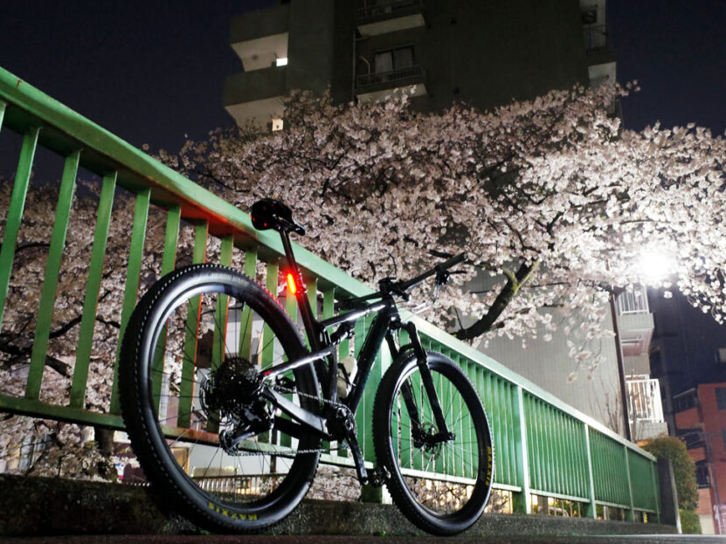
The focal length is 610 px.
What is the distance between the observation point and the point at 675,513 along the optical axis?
11316 millimetres

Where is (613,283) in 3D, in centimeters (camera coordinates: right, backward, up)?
(525, -1250, -24)

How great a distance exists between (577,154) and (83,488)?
37.6ft

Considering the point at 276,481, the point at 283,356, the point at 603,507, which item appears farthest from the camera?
the point at 603,507

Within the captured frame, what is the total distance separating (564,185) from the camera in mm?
12037

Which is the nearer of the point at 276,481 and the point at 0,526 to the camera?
the point at 0,526

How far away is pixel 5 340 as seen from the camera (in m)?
7.86

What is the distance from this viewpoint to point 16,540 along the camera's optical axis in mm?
1351

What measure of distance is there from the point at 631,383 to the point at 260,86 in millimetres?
17822

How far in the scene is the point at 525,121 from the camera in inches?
557

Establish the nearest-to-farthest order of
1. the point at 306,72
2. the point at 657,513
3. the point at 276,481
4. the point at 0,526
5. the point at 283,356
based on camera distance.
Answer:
the point at 0,526, the point at 283,356, the point at 276,481, the point at 657,513, the point at 306,72

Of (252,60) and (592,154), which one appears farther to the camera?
(252,60)

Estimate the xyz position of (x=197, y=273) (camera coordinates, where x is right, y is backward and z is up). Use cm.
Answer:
(-55, -205, -1)

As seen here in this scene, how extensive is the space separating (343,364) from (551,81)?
66.3ft

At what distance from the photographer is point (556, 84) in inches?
835

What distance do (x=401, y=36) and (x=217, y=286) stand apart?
79.5 feet

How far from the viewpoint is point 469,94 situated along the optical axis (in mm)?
22467

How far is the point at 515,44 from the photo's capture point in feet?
74.2

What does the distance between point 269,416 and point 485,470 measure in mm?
1716

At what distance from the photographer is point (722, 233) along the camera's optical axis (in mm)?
11854

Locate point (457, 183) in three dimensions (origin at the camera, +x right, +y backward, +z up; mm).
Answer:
(1892, -12094, 1765)

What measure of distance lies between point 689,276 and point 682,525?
7.37 meters

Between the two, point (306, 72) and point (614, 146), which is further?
point (306, 72)
